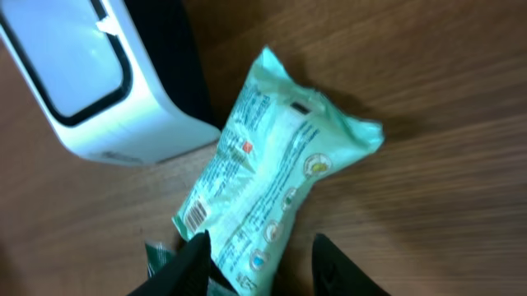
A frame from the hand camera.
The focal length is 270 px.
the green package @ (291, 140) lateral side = Right.
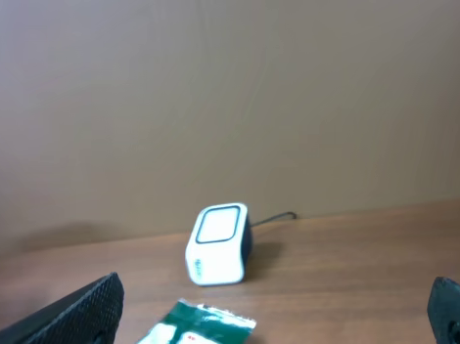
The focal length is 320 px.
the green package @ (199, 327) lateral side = Left.
